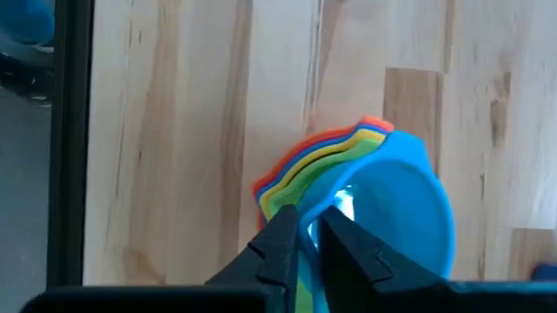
How distant is the spot at (212, 225) from the spot at (515, 217)?
(a) 21 cm
(b) 38 cm
(c) 123 cm
(d) 68 cm
Answer: a
What's the depth to the spot at (319, 202)?
(a) 3 cm
(b) 17 cm
(c) 6 cm
(d) 10 cm
Answer: d
Please tell me the depth of the spot at (187, 291) as seen from the camera.
(a) 2 cm
(b) 3 cm
Answer: b
Work out how far the spot at (212, 225) is from the camera's viewpoint.
(a) 45 cm
(b) 217 cm
(c) 99 cm
(d) 21 cm
Answer: d
How far does the camera sit from the spot at (551, 257)?
(a) 14 cm
(b) 23 cm
Answer: b
How far are the spot at (464, 37) and the spot at (122, 191) from each other?
(a) 41 cm
(b) 9 cm
(c) 24 cm
(d) 15 cm
Answer: c
Can you measure the spot at (187, 291) to the spot at (319, 202)?
(a) 14 cm
(b) 7 cm
(c) 30 cm
(d) 3 cm
Answer: b
